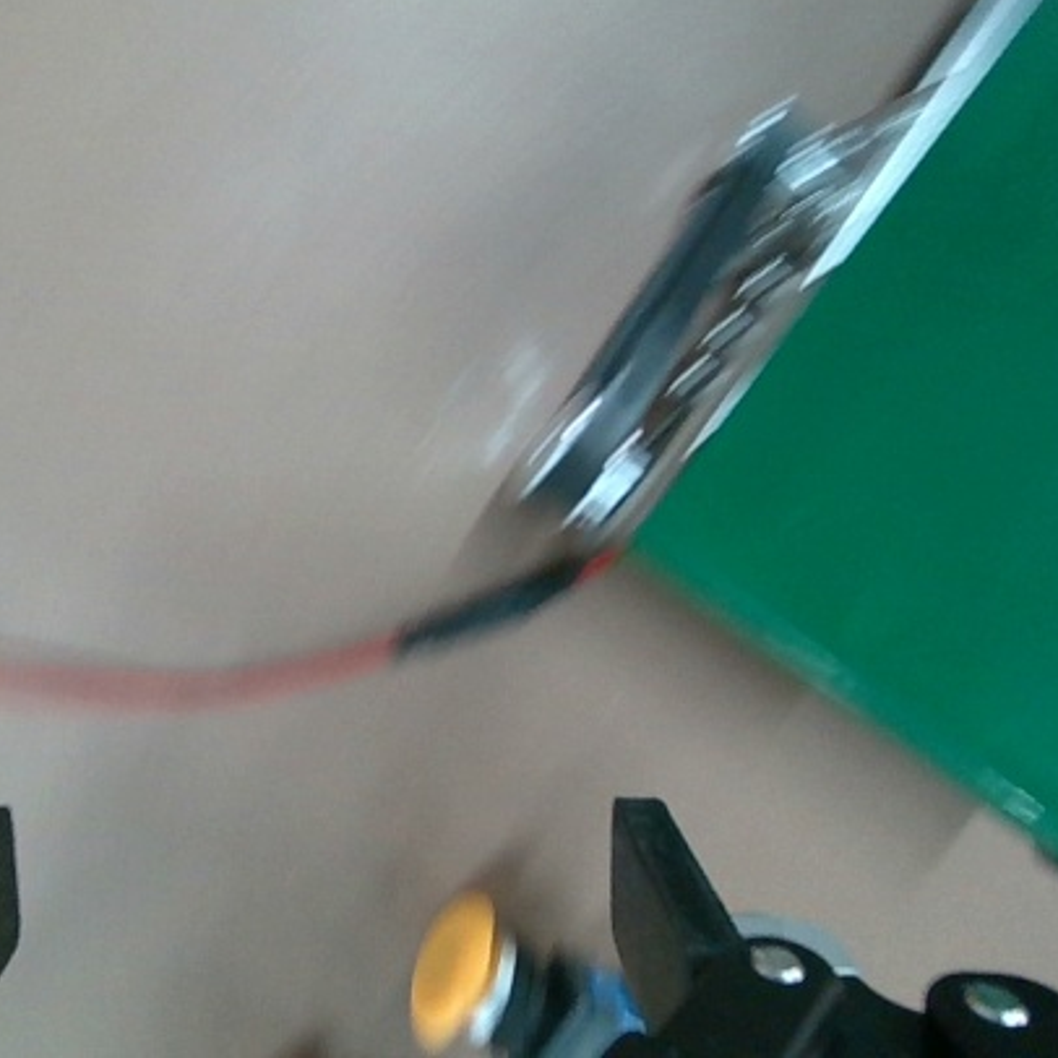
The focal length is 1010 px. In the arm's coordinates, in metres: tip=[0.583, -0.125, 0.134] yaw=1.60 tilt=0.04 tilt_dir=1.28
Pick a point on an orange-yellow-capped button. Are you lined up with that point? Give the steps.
Orange-yellow-capped button: pixel (486, 975)
Spot straight below the gripper: (333, 602)
Error right in the image ≈ 0.041 m
Error up in the image ≈ -0.104 m
Image right, in the arm's axes = (cos(yaw), sin(yaw)) = (cos(1.60), sin(1.60)) = (-0.029, 1.000)
Image up, in the arm's axes = (-sin(yaw), cos(yaw)) = (-1.000, -0.029)
Move = error right * image right + error up * image up = 0.041 * (-0.029, 1.000) + (-0.104) * (-1.000, -0.029) = (0.103, 0.044) m
Target = tip + move = (0.583, -0.125) + (0.103, 0.044) = (0.686, -0.081) m
Length of the move = sqrt(0.103^2 + 0.044^2) = 0.112 m
Lined up (within 0.02 m)? 0.112 >= 0.02, so no
